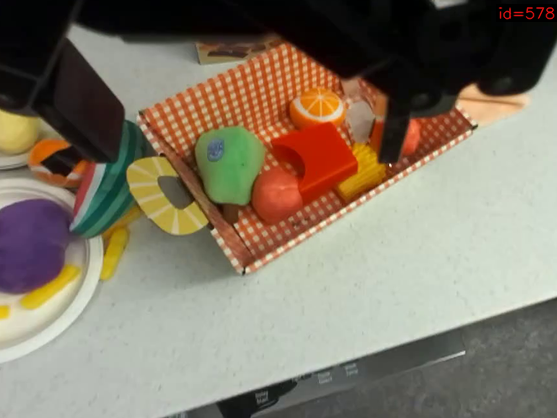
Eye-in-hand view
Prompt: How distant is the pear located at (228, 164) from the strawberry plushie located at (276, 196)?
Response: 0.053m.

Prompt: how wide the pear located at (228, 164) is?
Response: 0.062m.

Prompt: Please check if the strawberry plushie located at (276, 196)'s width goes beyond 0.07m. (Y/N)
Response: N.

